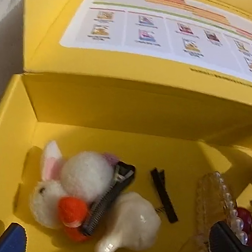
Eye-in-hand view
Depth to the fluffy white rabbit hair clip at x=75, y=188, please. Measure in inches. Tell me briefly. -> The depth is 4.7 in.
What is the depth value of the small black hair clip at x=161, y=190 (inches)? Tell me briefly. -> It's roughly 6.0 in from the lens.
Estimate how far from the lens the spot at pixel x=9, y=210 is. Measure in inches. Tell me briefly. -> 5.0 in or so.
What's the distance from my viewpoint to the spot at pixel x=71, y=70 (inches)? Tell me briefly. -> Roughly 5.3 in from the viewpoint.
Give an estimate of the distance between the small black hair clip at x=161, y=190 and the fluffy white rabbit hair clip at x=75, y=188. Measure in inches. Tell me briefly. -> Roughly 2.5 in.
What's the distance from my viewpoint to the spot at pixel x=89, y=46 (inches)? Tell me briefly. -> Its depth is about 6.0 in.
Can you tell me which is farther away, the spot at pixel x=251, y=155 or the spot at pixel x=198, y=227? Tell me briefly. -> That's the spot at pixel x=251, y=155.
